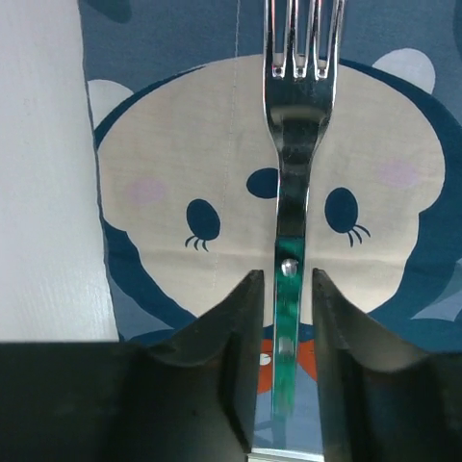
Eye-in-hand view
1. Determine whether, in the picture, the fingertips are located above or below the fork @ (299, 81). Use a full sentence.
In the picture, the fingertips are below the fork @ (299, 81).
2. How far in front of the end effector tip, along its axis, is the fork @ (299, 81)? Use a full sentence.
The approach depth from the fingertips to the fork @ (299, 81) is about 3.4 centimetres.
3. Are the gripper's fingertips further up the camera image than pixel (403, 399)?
Yes.
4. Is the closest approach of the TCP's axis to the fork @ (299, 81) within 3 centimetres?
No
